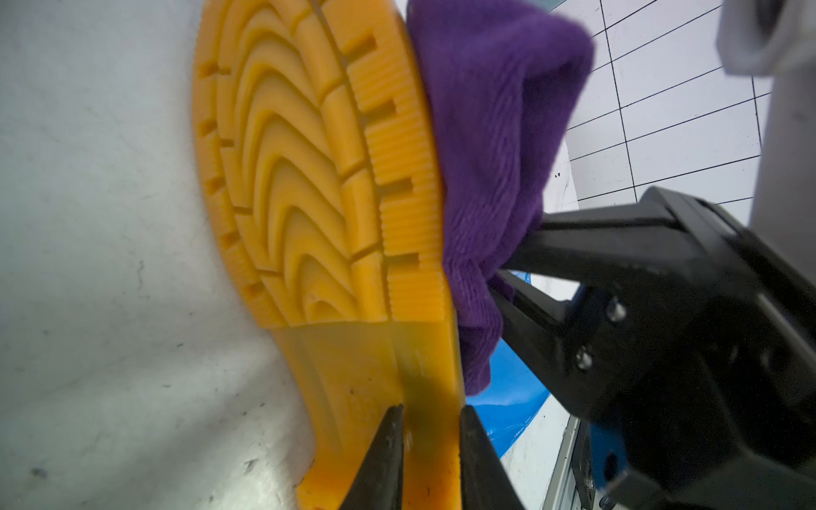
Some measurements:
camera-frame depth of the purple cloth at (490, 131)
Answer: In this image, the depth of the purple cloth at (490, 131) is roughly 6.1 centimeters.
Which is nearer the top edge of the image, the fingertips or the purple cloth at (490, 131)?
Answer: The purple cloth at (490, 131) is closer to the top edge than the fingertips.
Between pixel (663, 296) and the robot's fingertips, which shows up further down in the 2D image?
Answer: The robot's fingertips are further down in the 2D image.
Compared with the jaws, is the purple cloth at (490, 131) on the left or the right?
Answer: For alignment with the purple cloth at (490, 131), the direction of travel is right.
